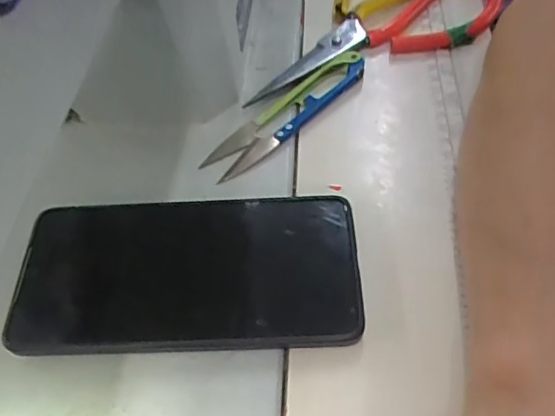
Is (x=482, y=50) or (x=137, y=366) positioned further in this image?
(x=482, y=50)

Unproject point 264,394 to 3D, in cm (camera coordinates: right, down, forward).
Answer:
(-0.5, 8.1, 22.9)

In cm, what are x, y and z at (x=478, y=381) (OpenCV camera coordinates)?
(7.6, 6.6, 20.1)

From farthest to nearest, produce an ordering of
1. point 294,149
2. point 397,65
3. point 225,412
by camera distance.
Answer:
point 397,65 → point 294,149 → point 225,412

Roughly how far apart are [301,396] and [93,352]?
0.095m

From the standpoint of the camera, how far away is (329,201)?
271 millimetres

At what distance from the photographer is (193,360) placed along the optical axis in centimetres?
23.9

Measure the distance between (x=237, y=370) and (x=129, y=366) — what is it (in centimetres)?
4.9

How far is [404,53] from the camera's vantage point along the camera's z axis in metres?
0.345

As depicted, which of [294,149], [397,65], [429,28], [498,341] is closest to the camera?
[498,341]

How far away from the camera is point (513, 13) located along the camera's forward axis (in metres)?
0.320

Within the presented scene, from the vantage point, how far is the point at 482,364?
0.667 feet

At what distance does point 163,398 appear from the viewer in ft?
0.753

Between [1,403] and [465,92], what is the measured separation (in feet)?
0.993

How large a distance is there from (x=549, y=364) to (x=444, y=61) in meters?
0.220

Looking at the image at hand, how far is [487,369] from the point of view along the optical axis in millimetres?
200

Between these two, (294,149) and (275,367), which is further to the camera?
(294,149)

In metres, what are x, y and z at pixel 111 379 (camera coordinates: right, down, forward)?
(-0.074, 0.077, 0.236)

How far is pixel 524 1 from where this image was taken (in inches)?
12.74

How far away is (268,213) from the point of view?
273mm

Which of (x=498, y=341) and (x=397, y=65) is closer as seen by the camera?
(x=498, y=341)

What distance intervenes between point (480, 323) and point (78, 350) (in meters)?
0.175

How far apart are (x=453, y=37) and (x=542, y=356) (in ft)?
0.743
